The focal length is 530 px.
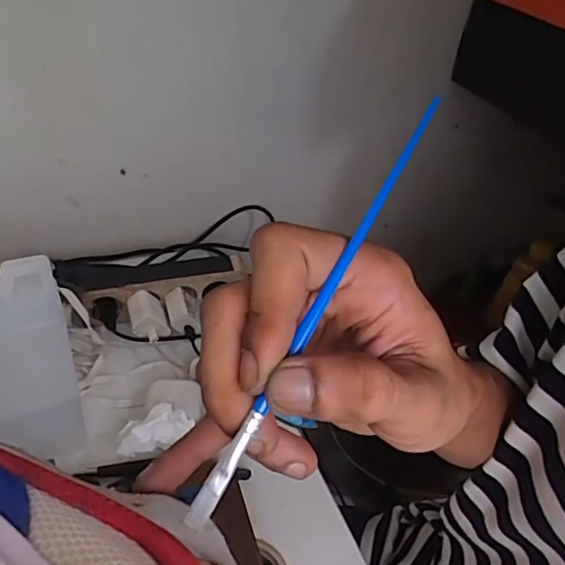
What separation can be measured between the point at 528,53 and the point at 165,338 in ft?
1.867

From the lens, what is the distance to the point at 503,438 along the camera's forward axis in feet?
1.138

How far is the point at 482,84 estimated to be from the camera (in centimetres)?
72.7

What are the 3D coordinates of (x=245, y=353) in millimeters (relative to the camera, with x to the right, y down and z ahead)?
(-12, 22, 164)

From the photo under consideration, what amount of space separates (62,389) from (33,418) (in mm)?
34

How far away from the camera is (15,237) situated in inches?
27.24

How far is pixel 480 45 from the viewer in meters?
0.712

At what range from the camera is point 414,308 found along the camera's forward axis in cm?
19.2

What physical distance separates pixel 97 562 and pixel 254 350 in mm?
70

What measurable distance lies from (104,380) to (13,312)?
199mm

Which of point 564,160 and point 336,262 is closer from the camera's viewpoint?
point 336,262

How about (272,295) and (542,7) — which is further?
(542,7)

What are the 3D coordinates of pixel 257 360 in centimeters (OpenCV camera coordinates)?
(-0.8, 2.4, 16.2)

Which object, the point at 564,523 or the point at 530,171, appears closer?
the point at 564,523

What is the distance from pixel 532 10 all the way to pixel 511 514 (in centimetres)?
57.9

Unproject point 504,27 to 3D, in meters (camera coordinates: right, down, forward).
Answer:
(0.281, -0.323, 0.677)

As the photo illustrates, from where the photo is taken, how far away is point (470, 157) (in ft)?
3.030

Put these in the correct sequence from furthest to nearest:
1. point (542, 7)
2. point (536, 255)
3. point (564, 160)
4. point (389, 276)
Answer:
point (536, 255) → point (564, 160) → point (542, 7) → point (389, 276)

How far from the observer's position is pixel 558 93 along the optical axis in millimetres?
674

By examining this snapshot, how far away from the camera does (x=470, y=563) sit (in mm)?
380

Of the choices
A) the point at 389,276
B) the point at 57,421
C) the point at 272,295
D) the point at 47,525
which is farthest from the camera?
the point at 57,421

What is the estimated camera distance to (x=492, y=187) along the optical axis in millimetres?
971

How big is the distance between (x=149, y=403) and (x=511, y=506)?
34.1 cm
